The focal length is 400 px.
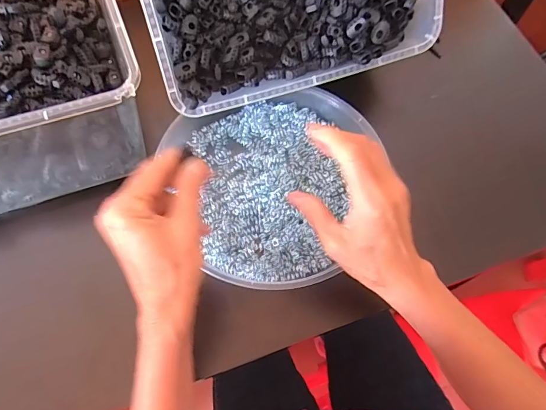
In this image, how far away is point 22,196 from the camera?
382 mm

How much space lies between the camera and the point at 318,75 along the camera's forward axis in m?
0.431

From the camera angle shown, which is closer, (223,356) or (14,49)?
(14,49)

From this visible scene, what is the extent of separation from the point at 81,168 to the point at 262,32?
0.228 m

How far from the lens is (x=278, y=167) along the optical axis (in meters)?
0.433

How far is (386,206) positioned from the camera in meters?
0.286

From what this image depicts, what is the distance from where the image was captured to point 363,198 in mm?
286

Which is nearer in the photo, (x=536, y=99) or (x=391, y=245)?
(x=391, y=245)

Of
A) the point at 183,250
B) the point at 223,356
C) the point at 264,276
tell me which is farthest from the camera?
the point at 223,356

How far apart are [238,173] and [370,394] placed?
0.375m

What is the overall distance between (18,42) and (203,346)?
15.36 inches

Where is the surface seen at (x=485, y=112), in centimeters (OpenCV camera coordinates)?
(31.6, -13.5, 61.6)

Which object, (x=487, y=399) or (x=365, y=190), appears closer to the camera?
(x=365, y=190)

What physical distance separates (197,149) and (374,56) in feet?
0.693

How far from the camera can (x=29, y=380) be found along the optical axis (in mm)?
446

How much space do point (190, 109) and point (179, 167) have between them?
5.26 inches

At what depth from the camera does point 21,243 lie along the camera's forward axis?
1.616ft

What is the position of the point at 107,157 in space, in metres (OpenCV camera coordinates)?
(-0.163, -0.046, 0.393)

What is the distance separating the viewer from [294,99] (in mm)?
467

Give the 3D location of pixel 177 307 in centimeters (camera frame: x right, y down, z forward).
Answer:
(-6.3, 6.8, 25.5)

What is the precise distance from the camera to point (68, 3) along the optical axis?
0.456m

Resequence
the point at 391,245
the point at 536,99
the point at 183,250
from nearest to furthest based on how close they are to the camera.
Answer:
1. the point at 183,250
2. the point at 391,245
3. the point at 536,99

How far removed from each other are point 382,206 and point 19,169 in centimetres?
31.9
